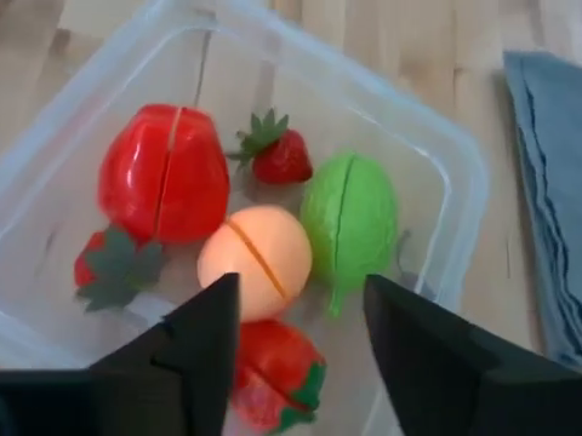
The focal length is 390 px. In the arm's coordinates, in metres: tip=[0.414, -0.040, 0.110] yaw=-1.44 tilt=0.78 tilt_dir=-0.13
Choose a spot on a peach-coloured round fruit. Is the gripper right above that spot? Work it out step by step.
Peach-coloured round fruit: at (257, 247)
Going straight down, the gripper lands at: (261, 319)
Error right in the picture ≈ -0.005 m
Error up in the picture ≈ 0.026 m
Picture right, in the arm's axes = (cos(yaw), sin(yaw)) = (cos(-1.44), sin(-1.44)) = (0.130, -0.991)
Picture up, in the arm's axes = (-sin(yaw), cos(yaw)) = (0.991, 0.130)
Move = error right × picture right + error up × picture up = -0.005 × (0.130, -0.991) + 0.026 × (0.991, 0.130) = (0.025, 0.008) m
Goal = tip + move = (0.414, -0.040) + (0.025, 0.008) = (0.439, -0.032) m
Length of the move = √(0.025² + 0.008²) = 0.026 m
Lined up (within 0.02 m)? 0.026 ≥ 0.02, so no
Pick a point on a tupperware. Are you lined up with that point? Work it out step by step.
Tupperware: at (209, 55)
Going straight down, the gripper lands at: (261, 319)
Error right in the picture ≈ -0.027 m
Error up in the picture ≈ 0.166 m
Picture right, in the arm's axes = (cos(yaw), sin(yaw)) = (cos(-1.44), sin(-1.44)) = (0.130, -0.991)
Picture up, in the arm's axes = (-sin(yaw), cos(yaw)) = (0.991, 0.130)
Move = error right × picture right + error up × picture up = -0.027 × (0.130, -0.991) + 0.166 × (0.991, 0.130) = (0.161, 0.048) m
Goal = tip + move = (0.414, -0.040) + (0.161, 0.048) = (0.575, 0.008) m
Length of the move = √(0.161² + 0.048²) = 0.168 m
Lined up (within 0.02 m)? 0.168 ≥ 0.02, so no
